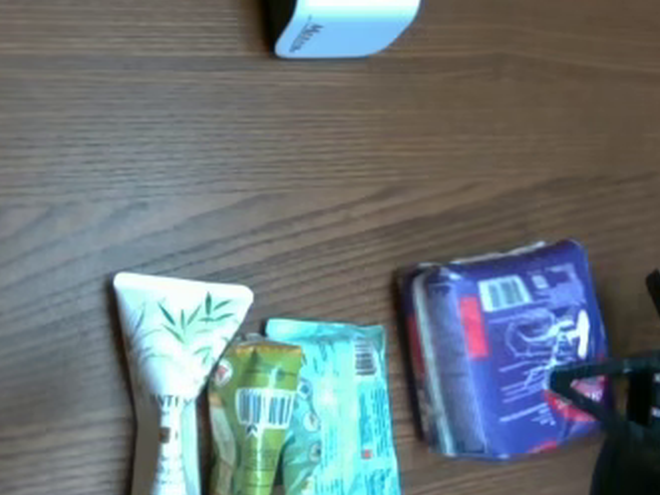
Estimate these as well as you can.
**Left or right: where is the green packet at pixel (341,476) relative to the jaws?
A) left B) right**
B)

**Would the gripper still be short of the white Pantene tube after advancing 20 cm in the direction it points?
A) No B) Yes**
B)

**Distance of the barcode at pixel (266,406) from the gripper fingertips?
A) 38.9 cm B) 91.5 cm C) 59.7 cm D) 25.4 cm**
D)

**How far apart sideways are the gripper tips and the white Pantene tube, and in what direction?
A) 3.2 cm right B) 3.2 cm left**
B)

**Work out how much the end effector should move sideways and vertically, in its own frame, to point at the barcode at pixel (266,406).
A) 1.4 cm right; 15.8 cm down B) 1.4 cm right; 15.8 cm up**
A)

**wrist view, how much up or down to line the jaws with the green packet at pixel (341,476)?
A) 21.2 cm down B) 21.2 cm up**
A)

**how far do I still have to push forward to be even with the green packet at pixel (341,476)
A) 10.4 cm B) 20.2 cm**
B)

